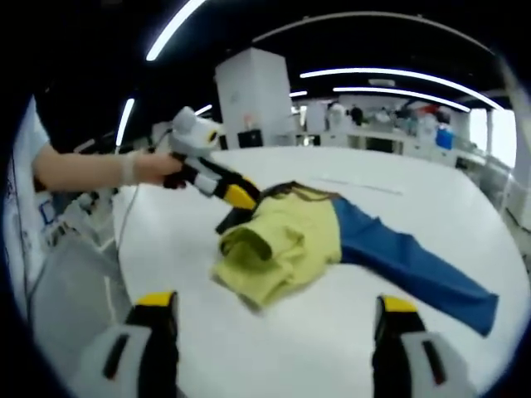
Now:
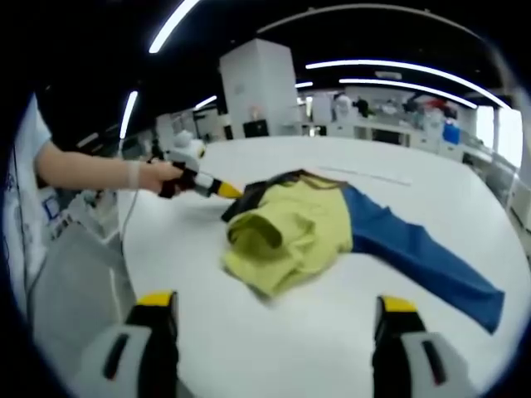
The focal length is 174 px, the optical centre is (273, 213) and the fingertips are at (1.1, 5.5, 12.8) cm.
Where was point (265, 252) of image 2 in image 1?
[256, 264]
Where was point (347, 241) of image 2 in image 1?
[336, 252]
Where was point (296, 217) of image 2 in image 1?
[286, 230]
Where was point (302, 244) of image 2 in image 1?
[292, 256]
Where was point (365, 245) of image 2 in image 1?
[354, 255]
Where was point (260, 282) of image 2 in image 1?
[252, 292]
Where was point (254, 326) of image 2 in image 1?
[245, 334]
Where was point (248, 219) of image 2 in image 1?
[239, 232]
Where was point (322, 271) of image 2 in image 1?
[311, 282]
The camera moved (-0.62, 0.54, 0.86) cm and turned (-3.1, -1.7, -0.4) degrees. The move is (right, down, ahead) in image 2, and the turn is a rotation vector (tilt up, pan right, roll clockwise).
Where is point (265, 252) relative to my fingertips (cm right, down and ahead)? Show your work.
Match in image 1: (256, 264)
Lens distortion: small
With the camera's turn undone = (256, 264) rotated by (3.1, 1.7, 0.4) degrees = (261, 254)
Parallax in x = 261 - 265 = -4 px, too small to triangulate
Depth by eye ~ 22.2 cm
Right of the camera ~ -0.9 cm
Down from the camera ~ 5.1 cm
Offset = (right, down, depth) - fingertips = (-0.9, 5.1, 22.2) - (1.1, 5.5, 12.8) = (-2.0, -0.4, 9.4) cm
Between the fingers? no
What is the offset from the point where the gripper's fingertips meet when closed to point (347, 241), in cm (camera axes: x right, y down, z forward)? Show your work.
Match in image 1: (336, 252)
Lens distortion: small
With the camera's turn undone = (336, 252) rotated by (3.1, 1.7, 0.4) degrees = (341, 243)
Parallax in x = 341 - 347 = -6 px, too small to triangulate
Depth by eye ~ 23.2 cm
Right of the camera ~ 10.6 cm
Down from the camera ~ 4.0 cm
Offset = (right, down, depth) - fingertips = (10.6, 4.0, 23.2) - (1.1, 5.5, 12.8) = (9.5, -1.5, 10.4) cm
Between the fingers? no
